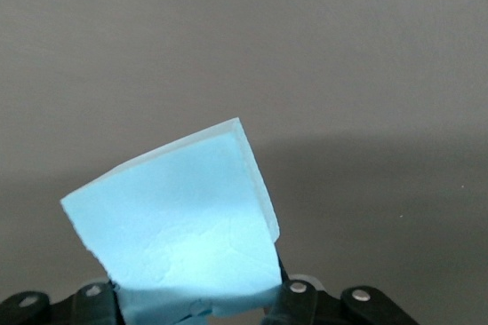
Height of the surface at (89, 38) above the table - 0 mm
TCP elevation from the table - 145 mm
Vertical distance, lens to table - 295 mm
